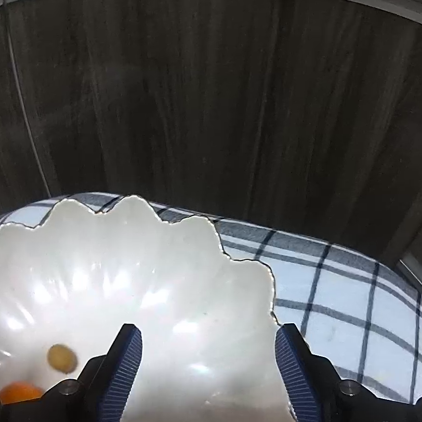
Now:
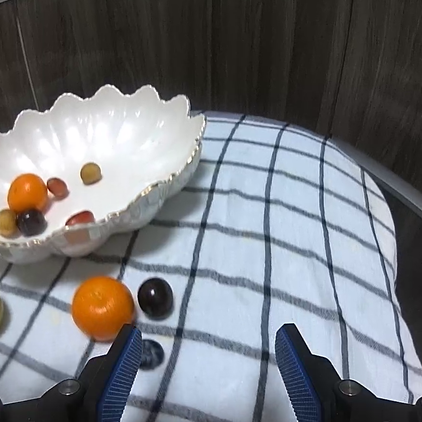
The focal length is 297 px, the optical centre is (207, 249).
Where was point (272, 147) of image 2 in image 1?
[366, 323]
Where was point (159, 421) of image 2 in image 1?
out of view
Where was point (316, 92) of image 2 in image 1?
[406, 196]
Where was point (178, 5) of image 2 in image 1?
[235, 29]
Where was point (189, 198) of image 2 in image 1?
out of view
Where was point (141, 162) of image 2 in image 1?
[188, 350]
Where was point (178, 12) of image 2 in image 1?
[235, 40]
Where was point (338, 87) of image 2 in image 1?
out of view
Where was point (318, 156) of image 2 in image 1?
[416, 342]
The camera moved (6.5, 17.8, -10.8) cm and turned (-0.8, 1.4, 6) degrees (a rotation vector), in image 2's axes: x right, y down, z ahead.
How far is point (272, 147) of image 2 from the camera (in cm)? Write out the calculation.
Same point in image 1: (366, 323)
Lens distortion: too large to triangulate
Depth by eye ≈ 35.3 cm
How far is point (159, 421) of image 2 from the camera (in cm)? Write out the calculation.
Same point in image 1: out of view, so can't triangulate
Depth by eye ≈ 15.7 cm
